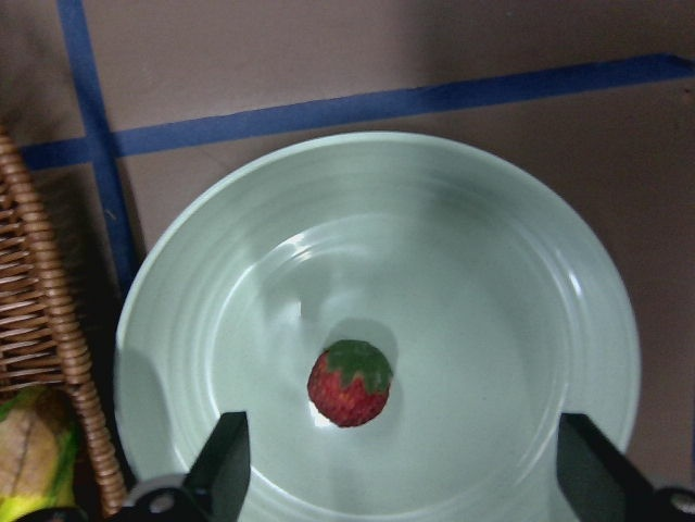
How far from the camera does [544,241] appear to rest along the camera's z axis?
0.672 ft

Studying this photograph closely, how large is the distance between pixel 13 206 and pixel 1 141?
0.025m

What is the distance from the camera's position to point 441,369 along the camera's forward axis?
0.719 ft

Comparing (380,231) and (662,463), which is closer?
(380,231)

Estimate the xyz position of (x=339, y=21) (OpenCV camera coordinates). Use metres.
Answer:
(-0.005, -0.092, 0.194)

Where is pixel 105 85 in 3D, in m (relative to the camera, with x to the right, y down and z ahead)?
(-0.098, -0.069, 0.200)

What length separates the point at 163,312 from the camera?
0.202 metres

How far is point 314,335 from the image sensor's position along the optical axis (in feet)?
0.706

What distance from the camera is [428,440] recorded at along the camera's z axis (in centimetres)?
22.4

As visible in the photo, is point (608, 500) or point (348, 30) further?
point (348, 30)

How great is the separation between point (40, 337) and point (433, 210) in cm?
16.7

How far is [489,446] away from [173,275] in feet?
0.508

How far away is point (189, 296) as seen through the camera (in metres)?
0.203

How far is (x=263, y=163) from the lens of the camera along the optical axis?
0.606 feet

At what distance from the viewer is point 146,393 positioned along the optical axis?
20.5 centimetres

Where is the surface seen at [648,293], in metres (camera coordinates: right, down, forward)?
(0.128, 0.014, 0.216)

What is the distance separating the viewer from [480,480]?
227 mm

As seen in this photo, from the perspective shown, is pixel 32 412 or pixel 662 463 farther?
pixel 662 463

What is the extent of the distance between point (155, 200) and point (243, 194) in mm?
44

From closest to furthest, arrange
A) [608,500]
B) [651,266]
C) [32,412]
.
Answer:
1. [608,500]
2. [32,412]
3. [651,266]

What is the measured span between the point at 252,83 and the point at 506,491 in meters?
0.209

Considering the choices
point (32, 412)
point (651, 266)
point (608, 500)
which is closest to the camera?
point (608, 500)

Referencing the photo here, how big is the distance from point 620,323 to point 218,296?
0.169 metres
